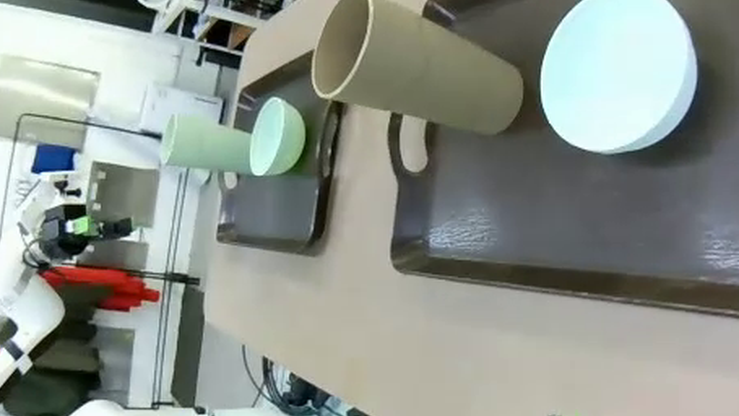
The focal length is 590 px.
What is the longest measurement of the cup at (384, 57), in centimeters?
That's around 17.0 cm.

